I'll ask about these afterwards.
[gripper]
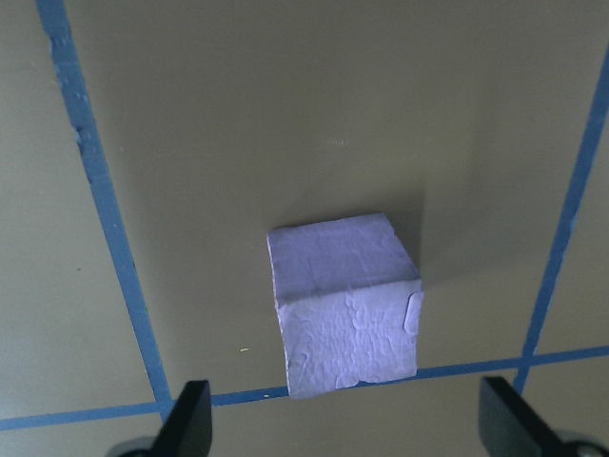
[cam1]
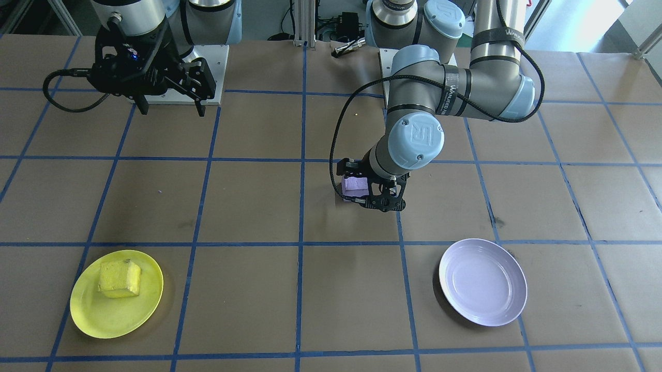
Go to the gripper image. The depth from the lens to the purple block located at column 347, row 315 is 17.8 cm.
